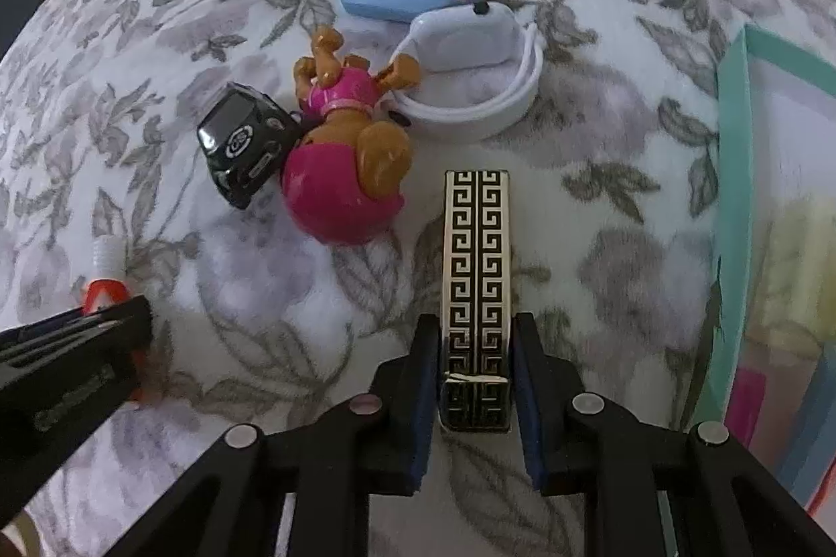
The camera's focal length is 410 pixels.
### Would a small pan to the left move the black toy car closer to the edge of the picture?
no

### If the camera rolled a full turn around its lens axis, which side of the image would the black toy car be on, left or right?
left

